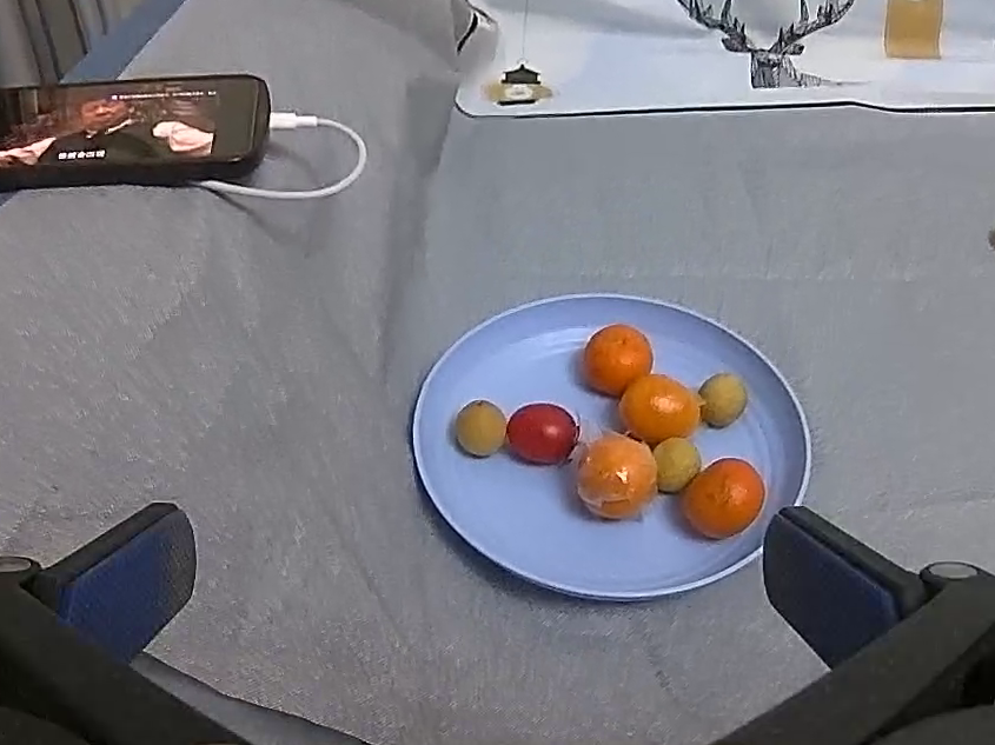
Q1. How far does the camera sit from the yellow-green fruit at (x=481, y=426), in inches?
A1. 17.1 inches

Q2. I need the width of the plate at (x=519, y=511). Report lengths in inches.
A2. 7.8 inches

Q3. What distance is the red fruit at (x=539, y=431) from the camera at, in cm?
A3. 42.8 centimetres

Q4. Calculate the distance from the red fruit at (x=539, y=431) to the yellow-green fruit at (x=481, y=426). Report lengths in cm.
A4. 3.0 centimetres

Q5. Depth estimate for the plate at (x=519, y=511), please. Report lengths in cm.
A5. 41.4 centimetres

